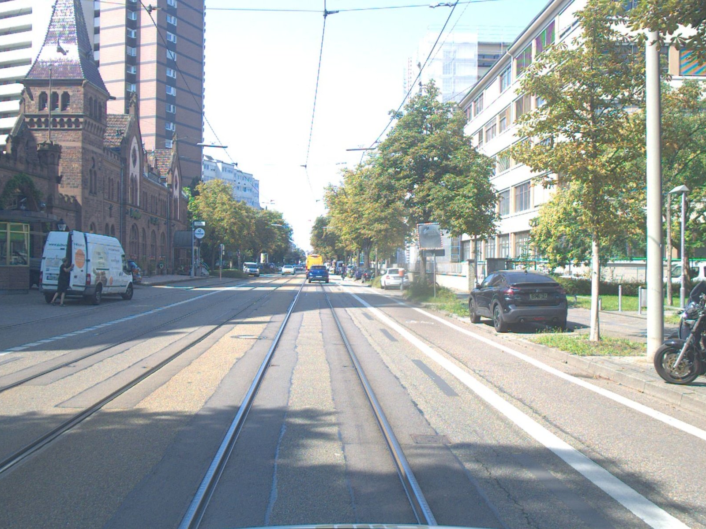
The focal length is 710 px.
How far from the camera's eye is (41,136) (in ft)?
144

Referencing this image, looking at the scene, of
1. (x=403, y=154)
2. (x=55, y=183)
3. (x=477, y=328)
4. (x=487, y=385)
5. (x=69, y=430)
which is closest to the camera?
(x=69, y=430)

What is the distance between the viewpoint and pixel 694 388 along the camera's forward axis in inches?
381

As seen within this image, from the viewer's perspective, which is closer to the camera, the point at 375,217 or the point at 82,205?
the point at 82,205

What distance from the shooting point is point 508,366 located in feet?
39.1

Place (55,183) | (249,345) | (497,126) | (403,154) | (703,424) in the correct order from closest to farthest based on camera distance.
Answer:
(703,424)
(249,345)
(403,154)
(55,183)
(497,126)

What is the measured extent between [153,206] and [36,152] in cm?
2021

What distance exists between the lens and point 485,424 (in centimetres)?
719

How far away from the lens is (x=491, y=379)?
33.7 feet

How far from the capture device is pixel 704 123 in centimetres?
2607

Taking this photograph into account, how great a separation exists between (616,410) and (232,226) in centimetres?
7328

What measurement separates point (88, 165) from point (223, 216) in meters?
34.5

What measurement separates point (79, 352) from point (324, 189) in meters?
61.1

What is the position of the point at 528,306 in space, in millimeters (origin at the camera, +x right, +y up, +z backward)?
(4419, -998, -18078)

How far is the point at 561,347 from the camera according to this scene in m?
13.9

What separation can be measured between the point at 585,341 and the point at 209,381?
8.26 meters

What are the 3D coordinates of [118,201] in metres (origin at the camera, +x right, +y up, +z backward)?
(-17.37, 4.47, -52.21)

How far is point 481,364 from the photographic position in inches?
468

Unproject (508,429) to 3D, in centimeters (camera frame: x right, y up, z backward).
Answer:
(149, -151, -693)

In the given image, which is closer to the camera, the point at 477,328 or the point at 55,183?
the point at 477,328

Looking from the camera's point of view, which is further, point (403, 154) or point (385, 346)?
point (403, 154)

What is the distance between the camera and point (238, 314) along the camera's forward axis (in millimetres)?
22334

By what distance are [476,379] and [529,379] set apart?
0.80 meters
